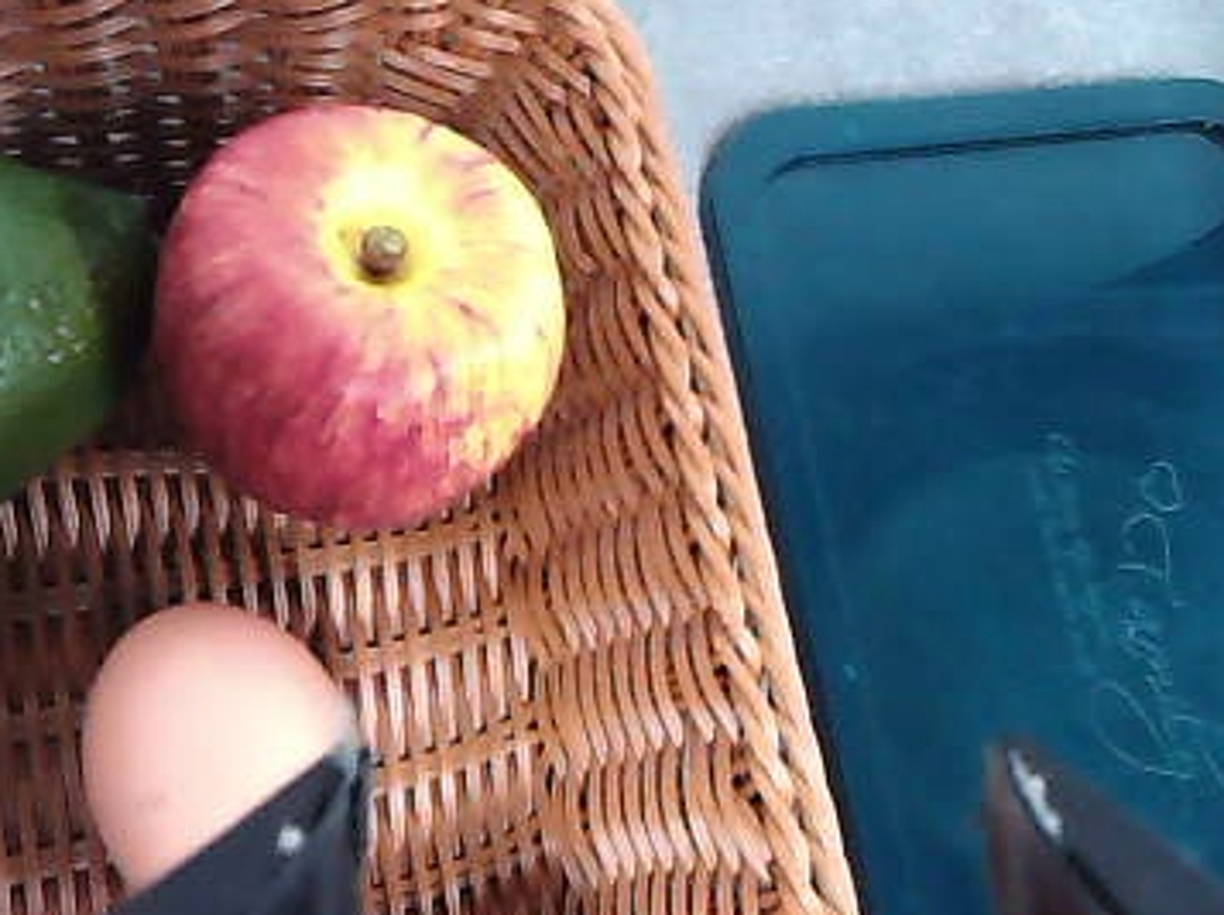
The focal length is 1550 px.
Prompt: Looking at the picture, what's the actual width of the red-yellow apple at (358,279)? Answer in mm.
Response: Probably around 66 mm.

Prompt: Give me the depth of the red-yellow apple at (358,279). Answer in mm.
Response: The red-yellow apple at (358,279) sits about 255 mm away.

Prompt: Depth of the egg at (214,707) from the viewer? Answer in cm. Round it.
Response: Roughly 26 cm.

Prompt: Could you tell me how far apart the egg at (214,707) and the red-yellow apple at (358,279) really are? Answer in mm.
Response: roughly 74 mm

